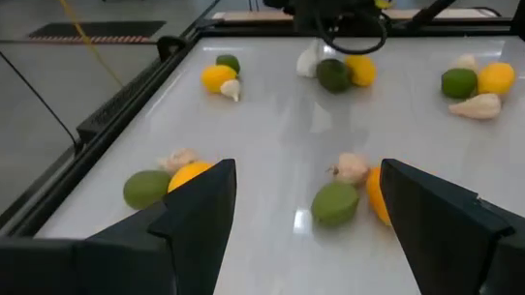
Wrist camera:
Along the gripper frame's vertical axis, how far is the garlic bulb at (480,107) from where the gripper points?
0.077m down
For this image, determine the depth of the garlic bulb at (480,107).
0.454m
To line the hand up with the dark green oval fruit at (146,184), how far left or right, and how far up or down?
0.168m left / 0.138m down
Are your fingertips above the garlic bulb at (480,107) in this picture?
No
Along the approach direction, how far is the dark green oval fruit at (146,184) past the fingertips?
0.226m
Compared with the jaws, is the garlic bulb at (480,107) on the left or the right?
Right
